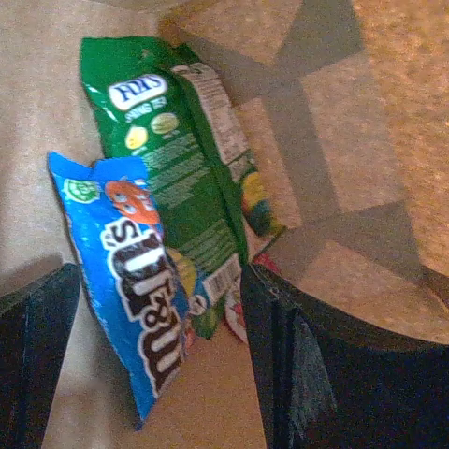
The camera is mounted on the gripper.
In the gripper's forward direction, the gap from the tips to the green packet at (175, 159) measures 8.6 centimetres.
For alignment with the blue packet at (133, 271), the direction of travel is left.
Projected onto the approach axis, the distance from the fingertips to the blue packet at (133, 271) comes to 0.9 centimetres.
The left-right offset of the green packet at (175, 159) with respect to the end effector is 0.7 centimetres right.
